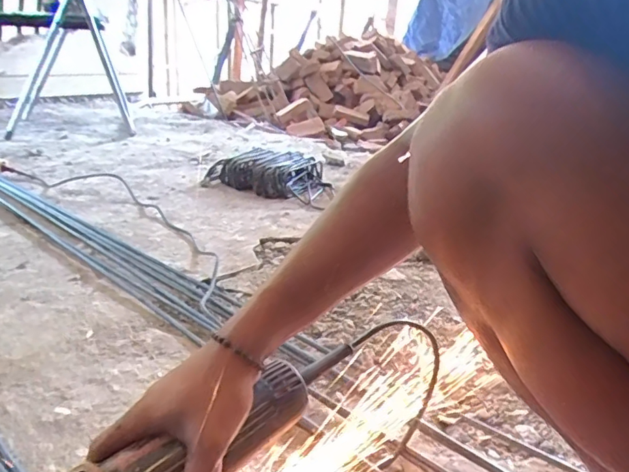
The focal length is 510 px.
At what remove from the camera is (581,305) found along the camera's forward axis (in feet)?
0.80

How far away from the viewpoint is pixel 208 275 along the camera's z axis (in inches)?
37.53

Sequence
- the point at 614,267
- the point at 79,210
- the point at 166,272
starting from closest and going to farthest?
1. the point at 614,267
2. the point at 166,272
3. the point at 79,210

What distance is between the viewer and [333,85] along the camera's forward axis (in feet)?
7.36

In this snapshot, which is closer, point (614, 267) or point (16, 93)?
point (614, 267)

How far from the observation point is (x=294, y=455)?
494 millimetres

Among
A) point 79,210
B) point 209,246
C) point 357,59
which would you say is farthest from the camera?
point 357,59

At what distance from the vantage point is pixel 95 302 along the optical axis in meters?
0.84

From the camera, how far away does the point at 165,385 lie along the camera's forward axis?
0.38 metres

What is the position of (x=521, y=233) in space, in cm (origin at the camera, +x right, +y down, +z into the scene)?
(10.2, -0.1, 25.1)

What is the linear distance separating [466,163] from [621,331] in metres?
0.11

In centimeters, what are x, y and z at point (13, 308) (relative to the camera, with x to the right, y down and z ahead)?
(-46.9, 11.3, 79.8)

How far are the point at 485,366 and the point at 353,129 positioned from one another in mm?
1576

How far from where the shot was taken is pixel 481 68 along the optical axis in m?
0.27

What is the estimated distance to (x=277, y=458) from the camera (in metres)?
0.49

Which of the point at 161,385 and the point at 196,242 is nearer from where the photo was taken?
the point at 161,385

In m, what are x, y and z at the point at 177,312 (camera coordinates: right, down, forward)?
(-0.223, 0.124, 0.828)

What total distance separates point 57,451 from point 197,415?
284 mm

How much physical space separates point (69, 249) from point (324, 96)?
1530mm

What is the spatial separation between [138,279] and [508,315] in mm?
745

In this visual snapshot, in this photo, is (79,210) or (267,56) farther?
(267,56)

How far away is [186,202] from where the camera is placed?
1305mm

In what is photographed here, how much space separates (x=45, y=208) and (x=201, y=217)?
0.35 m
